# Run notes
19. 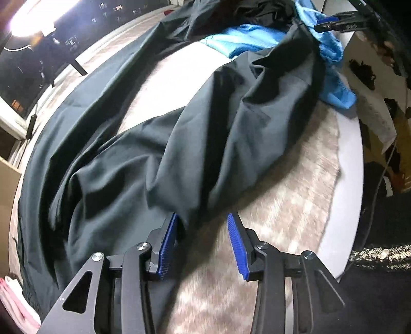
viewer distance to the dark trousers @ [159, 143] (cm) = 14.4
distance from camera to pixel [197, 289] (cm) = 11.0
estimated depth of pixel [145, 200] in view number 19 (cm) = 12.8
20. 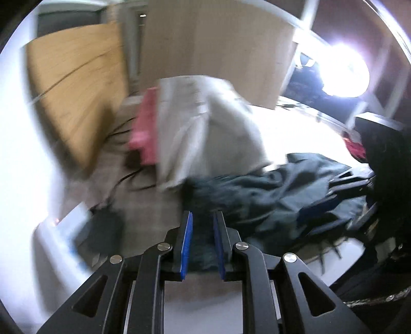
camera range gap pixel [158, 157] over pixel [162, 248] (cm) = 15.8
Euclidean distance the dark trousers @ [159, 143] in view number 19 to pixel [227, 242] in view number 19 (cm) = 10.8
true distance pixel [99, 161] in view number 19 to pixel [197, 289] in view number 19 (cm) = 15.8
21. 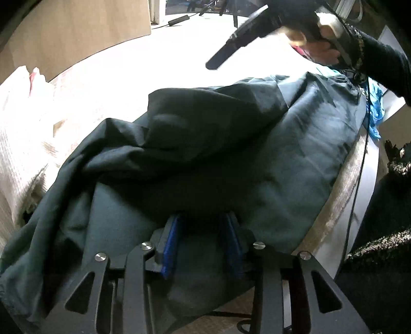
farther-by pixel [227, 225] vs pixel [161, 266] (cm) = 3.6
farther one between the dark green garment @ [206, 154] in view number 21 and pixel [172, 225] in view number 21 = dark green garment @ [206, 154] in view number 21
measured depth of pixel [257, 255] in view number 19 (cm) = 7.0
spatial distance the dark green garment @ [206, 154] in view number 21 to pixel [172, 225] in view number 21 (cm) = 6.2
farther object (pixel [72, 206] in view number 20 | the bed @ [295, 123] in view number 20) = bed @ [295, 123] in view number 20
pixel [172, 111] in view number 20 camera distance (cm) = 22.4
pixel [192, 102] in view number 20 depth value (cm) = 23.8
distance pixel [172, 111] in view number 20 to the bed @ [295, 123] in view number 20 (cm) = 45.6
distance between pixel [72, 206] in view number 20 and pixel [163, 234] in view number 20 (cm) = 15.2
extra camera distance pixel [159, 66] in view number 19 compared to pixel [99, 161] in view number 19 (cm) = 8.1
